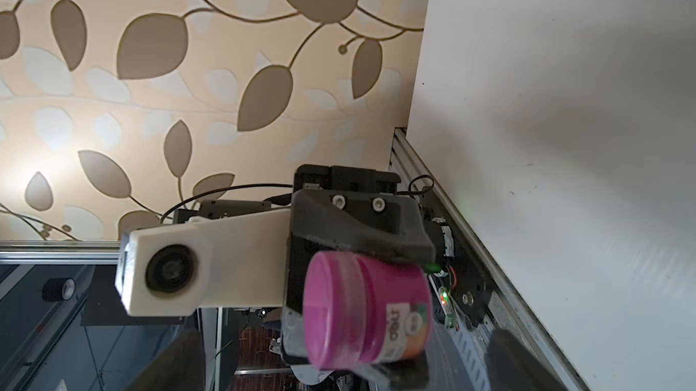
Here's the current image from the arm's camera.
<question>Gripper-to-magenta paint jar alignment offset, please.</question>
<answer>0.8 cm right and 0.9 cm up.</answer>
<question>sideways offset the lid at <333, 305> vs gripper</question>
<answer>0.2 cm left.</answer>
